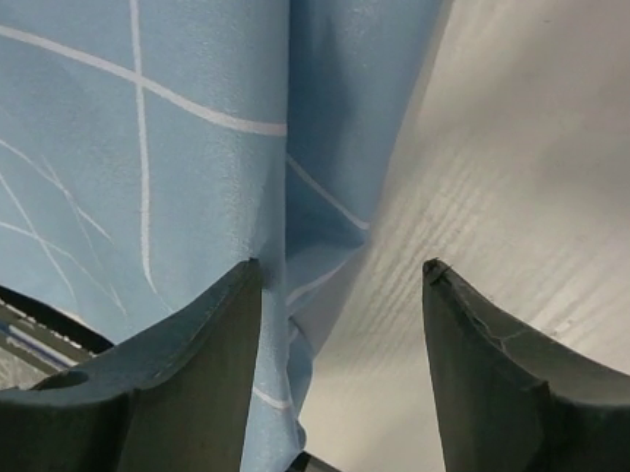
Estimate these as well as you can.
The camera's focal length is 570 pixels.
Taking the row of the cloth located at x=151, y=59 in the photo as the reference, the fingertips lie below it.
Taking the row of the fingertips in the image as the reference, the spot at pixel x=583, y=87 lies above it.
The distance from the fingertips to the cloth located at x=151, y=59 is 7.2 centimetres.
